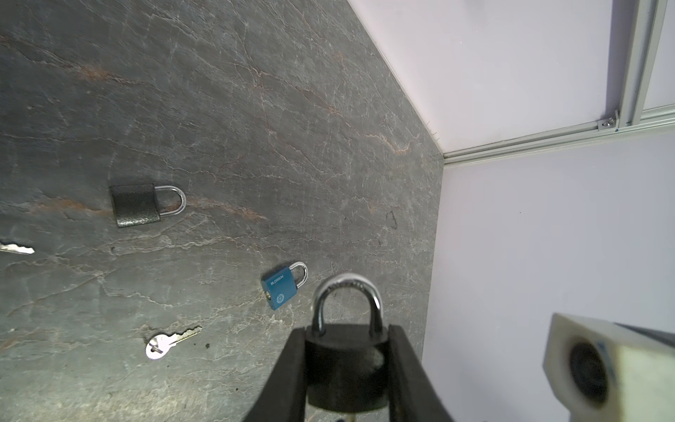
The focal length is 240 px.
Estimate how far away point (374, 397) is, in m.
0.08
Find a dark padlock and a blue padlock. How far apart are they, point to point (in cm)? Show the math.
Dark padlock: at (345, 349), depth ≈ 7.8 cm
Blue padlock: at (280, 286), depth ≈ 28.4 cm
Difference across the image ≈ 8.8 cm
Depth difference = 28.4 − 7.8 = 20.6 cm
Total distance = √(difference across the image² + depth difference²) = √(8.8² + 20.6²) = 22.4 cm
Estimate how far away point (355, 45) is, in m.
0.44
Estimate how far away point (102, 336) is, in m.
0.18
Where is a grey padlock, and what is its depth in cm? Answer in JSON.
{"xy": [134, 199], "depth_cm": 19.3}
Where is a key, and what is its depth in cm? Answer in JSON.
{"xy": [162, 341], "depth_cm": 21.1}
